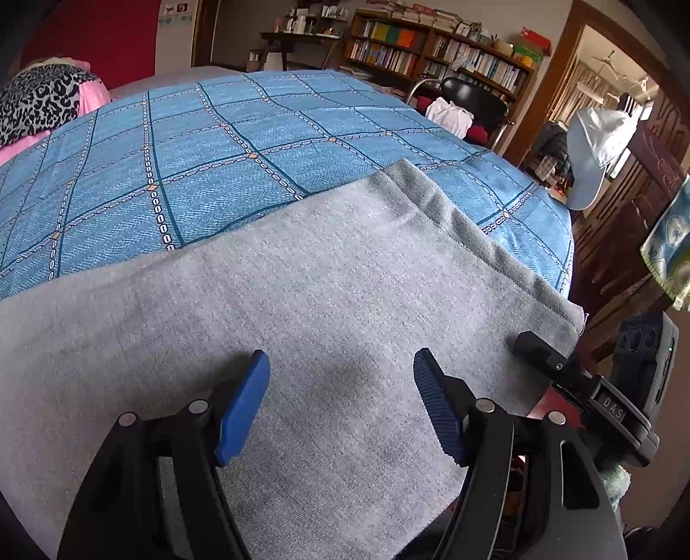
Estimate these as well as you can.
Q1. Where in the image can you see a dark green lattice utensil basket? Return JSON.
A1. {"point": null}

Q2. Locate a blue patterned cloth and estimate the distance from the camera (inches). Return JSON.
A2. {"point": [207, 142], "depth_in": 11.3}

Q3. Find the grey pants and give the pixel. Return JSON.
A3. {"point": [276, 310]}

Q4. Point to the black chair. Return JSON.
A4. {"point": [470, 99]}

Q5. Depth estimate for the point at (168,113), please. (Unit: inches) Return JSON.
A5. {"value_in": 13.3}

